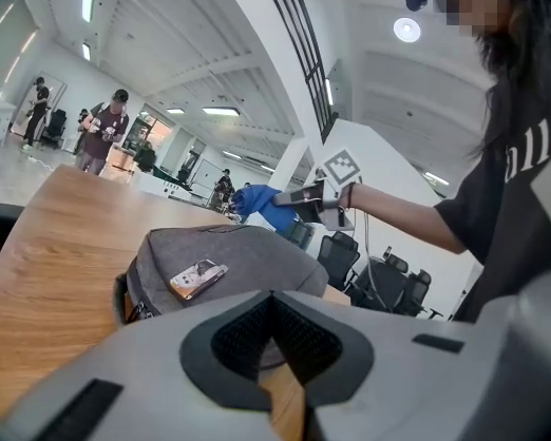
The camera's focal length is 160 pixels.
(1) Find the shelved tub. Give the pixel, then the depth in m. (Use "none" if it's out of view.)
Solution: none
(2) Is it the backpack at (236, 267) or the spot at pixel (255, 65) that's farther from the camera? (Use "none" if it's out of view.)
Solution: The spot at pixel (255, 65).
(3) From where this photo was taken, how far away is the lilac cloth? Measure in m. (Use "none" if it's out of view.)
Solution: none
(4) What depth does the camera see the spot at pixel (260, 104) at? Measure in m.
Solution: About 2.50 meters.
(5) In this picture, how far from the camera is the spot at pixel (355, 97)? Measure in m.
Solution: About 3.26 meters.
